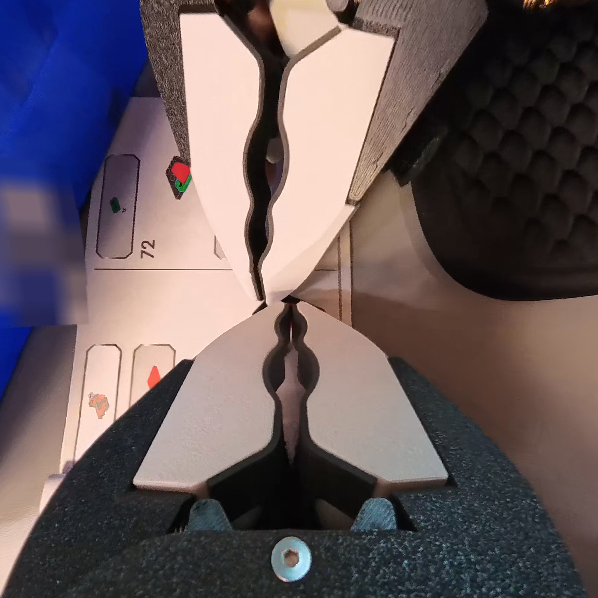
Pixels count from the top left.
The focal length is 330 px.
For this image, determine the depth of the surface at (336, 146). Answer in a sentence. The depth is 10.1 centimeters.
What depth does the camera see the surface at (51, 421) at? Answer in a sentence. I'd estimate 13.9 centimeters.
Which sits in front relative to the camera, the surface at (443, 424) or the surface at (331, 162)? Tell me briefly. the surface at (443, 424)
What's the z-distance of the surface at (454, 142) from the camera? Tell me briefly. About 16.2 centimeters from the camera.
which is deeper the surface at (459, 503) or the surface at (571, 309)
Tell me briefly. The surface at (571, 309).
What's the distance between the surface at (454, 142) and the surface at (443, 424)? Tell me briefly. Close to 13.8 centimeters.
